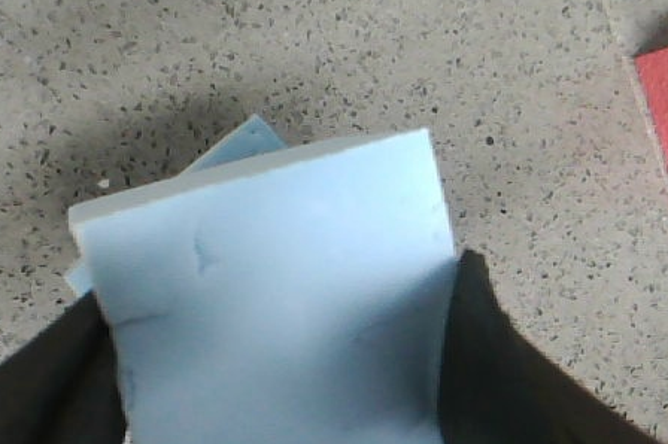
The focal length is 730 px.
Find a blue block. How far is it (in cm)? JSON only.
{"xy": [275, 286], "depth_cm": 11.1}
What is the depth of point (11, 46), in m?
0.216
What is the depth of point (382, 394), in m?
0.117
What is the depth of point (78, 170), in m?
0.219
